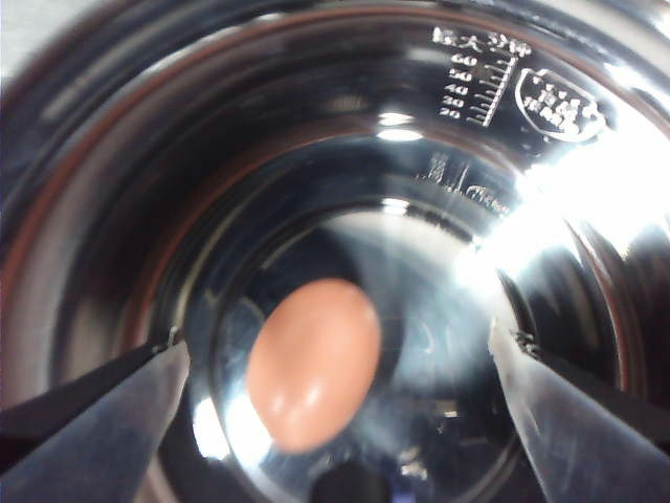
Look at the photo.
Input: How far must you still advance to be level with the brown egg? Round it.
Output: Around 1 cm to go.
